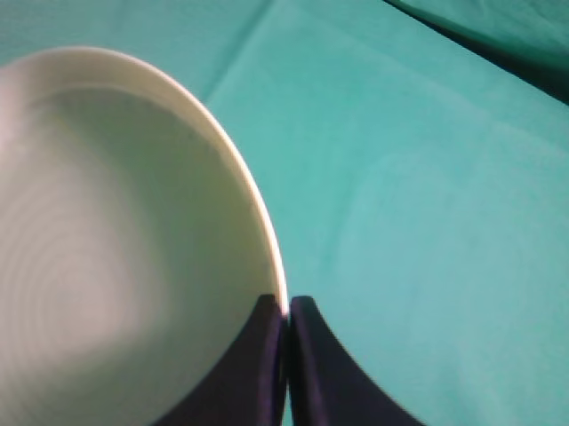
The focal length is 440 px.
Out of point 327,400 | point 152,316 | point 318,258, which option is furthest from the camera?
point 318,258

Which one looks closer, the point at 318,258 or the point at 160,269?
the point at 160,269

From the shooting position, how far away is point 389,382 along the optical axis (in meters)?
0.351

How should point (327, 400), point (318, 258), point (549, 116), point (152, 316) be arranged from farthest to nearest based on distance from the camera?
point (549, 116) > point (318, 258) > point (152, 316) > point (327, 400)

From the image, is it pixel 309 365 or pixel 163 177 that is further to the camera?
pixel 163 177

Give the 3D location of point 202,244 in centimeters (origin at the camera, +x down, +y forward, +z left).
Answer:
(1.5, 13.7, 2.6)

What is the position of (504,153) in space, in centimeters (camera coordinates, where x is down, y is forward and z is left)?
(-4.1, 40.6, -20.1)

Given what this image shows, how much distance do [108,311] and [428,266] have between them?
29.8 cm

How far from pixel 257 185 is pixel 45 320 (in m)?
0.238

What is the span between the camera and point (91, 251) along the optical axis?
140mm

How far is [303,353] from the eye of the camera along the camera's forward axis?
85mm

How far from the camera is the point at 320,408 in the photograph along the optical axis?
0.221 ft

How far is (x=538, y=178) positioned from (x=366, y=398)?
0.403m

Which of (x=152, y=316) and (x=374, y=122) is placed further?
(x=374, y=122)

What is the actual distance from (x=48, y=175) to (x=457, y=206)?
336 mm

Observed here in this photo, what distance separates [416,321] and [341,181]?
13.2 centimetres

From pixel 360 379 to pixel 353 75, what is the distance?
35.6 cm

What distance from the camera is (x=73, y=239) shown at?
14.1 cm

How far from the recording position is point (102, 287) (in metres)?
0.138

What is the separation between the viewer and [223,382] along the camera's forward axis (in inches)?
2.95

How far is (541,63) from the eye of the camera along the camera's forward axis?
1.400ft

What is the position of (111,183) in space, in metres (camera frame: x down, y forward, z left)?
(-0.004, 0.142, 0.057)

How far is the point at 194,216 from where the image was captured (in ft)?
0.452
